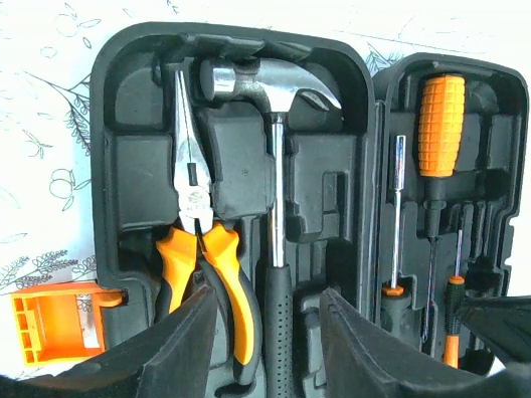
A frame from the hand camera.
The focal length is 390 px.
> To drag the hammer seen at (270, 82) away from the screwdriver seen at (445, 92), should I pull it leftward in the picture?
yes
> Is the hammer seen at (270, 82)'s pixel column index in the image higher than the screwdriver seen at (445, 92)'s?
no
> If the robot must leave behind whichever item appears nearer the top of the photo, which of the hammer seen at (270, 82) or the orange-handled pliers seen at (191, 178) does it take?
the orange-handled pliers
